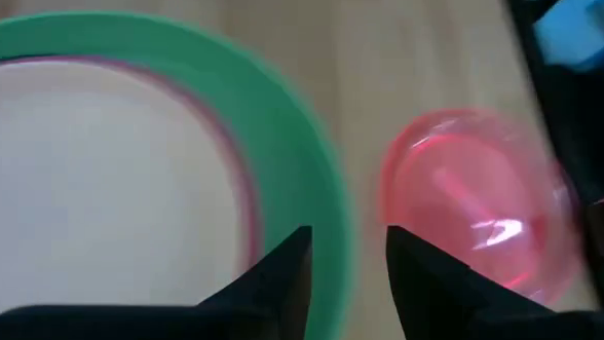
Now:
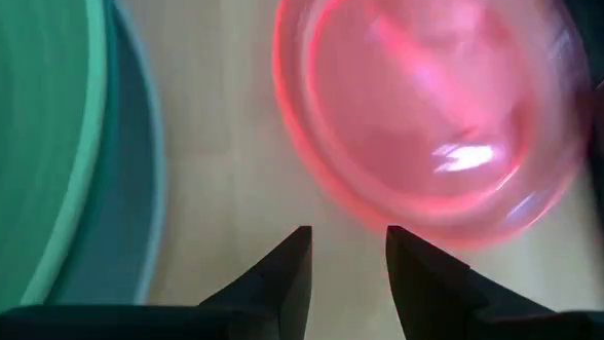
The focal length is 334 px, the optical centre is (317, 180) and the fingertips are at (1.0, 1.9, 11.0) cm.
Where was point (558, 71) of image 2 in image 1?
[561, 206]
